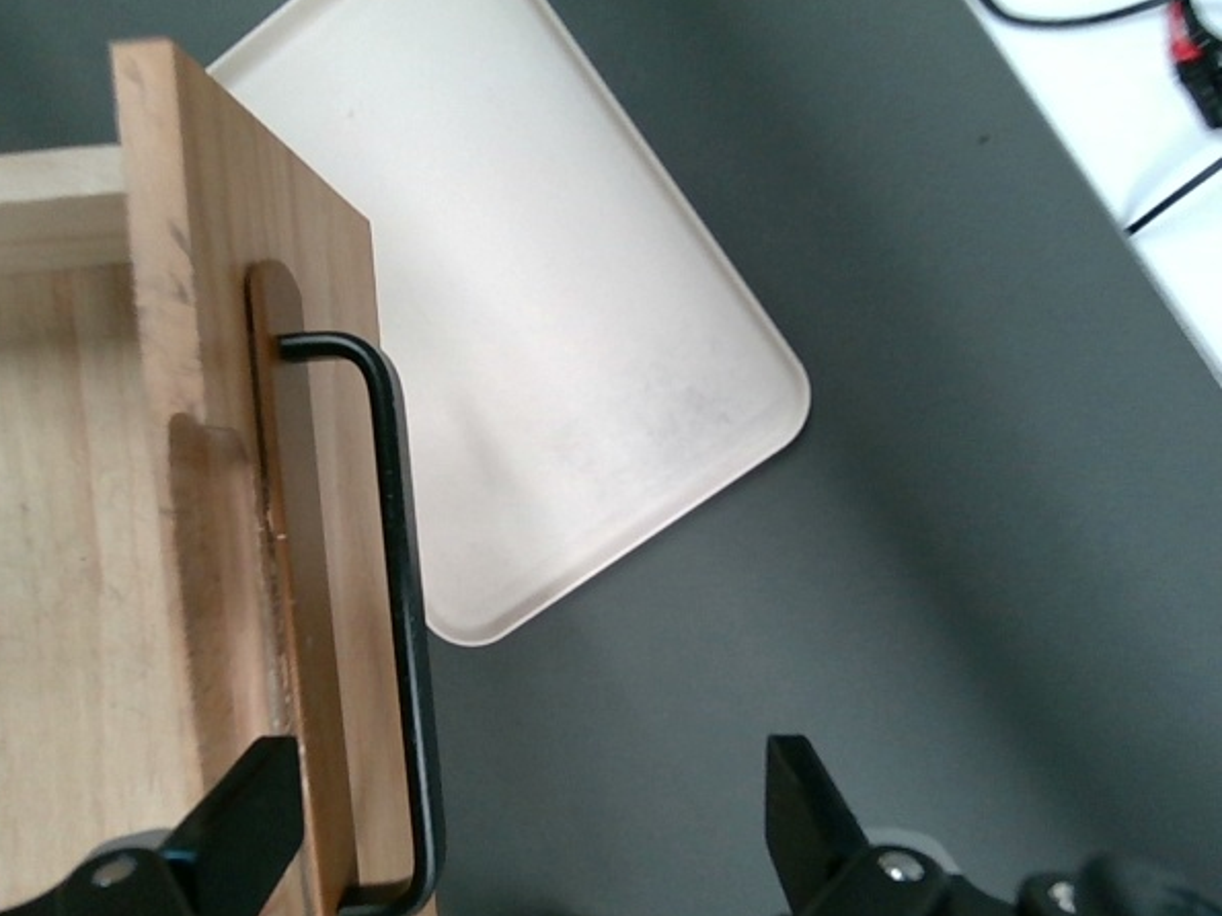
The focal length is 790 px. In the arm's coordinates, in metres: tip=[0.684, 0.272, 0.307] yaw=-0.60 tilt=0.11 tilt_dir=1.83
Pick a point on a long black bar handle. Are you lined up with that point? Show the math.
Long black bar handle: pixel (366, 904)
Where the gripper would land: (608, 537)
Gap right in the image ≈ -0.046 m
Gap up in the image ≈ -0.052 m
Image right, in the arm's axes = (cos(yaw), sin(yaw)) = (cos(-0.60), sin(-0.60)) = (0.825, -0.565)
Image up, in the arm's axes = (-sin(yaw), cos(yaw)) = (0.565, 0.825)
Move = gap right × image right + gap up × image up = -0.046 × (0.825, -0.565) + (-0.052) × (0.565, 0.825) = (-0.067, -0.017) m
Target = tip + move = (0.684, 0.272) + (-0.067, -0.017) = (0.617, 0.255) m
Length of the move = √((-0.067)² + (-0.017)²) = 0.069 m
Lined up (within 0.02 m)? 0.069 ≥ 0.02, so no
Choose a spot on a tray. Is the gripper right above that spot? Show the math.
Tray: pixel (594, 366)
Where the gripper would land: (608, 537)
Gap right in the image ≈ -0.006 m
Gap up in the image ≈ 0.103 m
Image right, in the arm's axes = (cos(yaw), sin(yaw)) = (cos(-0.60), sin(-0.60)) = (0.825, -0.565)
Image up, in the arm's axes = (-sin(yaw), cos(yaw)) = (0.565, 0.825)
Move = gap right × image right + gap up × image up = -0.006 × (0.825, -0.565) + 0.103 × (0.565, 0.825) = (0.053, 0.088) m
Target = tip + move = (0.684, 0.272) + (0.053, 0.088) = (0.737, 0.360) m
Length of the move = √(0.053² + 0.088²) = 0.103 m
Lined up (within 0.02 m)? 0.103 ≥ 0.02, so no
